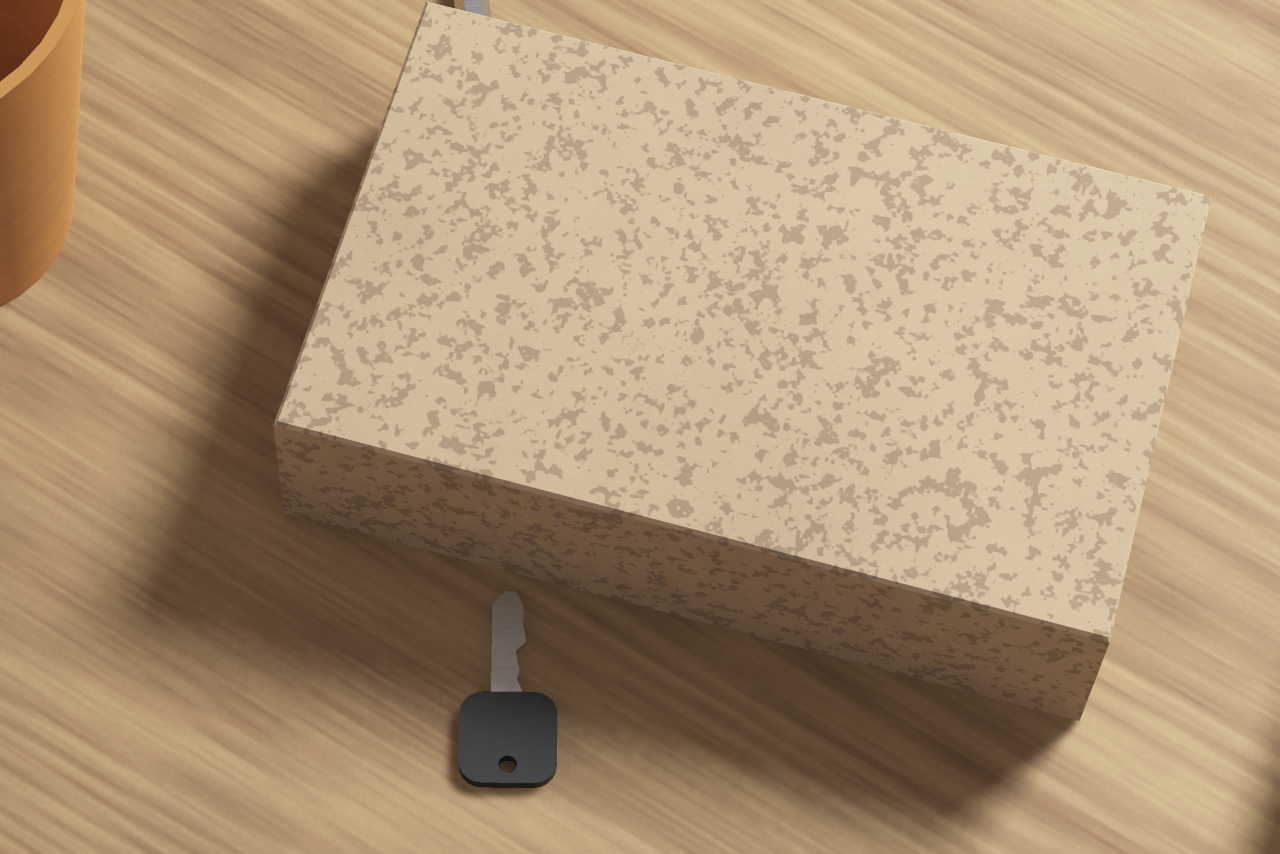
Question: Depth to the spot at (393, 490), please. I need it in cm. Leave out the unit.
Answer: 75.8

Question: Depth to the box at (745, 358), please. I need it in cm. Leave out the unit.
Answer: 75.6

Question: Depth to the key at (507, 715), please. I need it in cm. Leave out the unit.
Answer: 76.0

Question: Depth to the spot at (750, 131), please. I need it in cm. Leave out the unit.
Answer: 78.2

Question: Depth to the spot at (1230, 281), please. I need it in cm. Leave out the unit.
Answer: 81.9

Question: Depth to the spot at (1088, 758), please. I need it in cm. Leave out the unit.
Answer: 76.4

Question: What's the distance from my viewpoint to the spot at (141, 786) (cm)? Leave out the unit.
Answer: 75.3

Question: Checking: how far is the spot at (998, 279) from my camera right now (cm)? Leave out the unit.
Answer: 76.7

